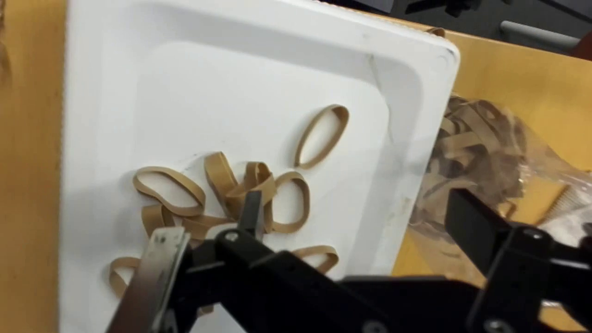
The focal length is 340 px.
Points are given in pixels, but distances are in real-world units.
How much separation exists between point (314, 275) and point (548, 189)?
58.2 centimetres

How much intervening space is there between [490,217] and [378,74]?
0.150 m

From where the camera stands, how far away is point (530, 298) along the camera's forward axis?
0.261 feet

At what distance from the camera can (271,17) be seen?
8.57 inches

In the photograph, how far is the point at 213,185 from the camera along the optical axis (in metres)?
0.245

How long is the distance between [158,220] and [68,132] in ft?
0.270

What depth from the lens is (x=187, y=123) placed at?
23.6cm

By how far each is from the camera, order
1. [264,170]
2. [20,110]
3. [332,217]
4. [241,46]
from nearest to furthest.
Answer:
1. [241,46]
2. [264,170]
3. [332,217]
4. [20,110]

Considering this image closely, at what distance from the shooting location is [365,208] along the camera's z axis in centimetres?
28.6

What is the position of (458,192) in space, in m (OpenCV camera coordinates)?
(0.071, 0.011, 0.148)

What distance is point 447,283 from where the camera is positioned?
9.1cm

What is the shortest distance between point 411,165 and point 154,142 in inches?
7.80

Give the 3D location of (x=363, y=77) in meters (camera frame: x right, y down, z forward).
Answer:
(0.050, -0.066, 0.249)

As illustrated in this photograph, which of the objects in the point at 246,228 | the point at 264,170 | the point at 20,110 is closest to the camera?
the point at 246,228

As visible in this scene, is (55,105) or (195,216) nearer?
(195,216)

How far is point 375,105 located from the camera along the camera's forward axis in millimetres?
259

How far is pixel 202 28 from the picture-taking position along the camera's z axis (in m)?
0.216

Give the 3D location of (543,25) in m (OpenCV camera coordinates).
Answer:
(0.930, -0.528, 1.274)

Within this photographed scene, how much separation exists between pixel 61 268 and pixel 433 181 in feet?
1.029

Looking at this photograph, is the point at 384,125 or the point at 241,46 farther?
the point at 384,125

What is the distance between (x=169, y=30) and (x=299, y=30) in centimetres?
8.2

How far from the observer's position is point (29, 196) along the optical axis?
37.9 cm

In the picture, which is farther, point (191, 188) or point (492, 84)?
point (492, 84)
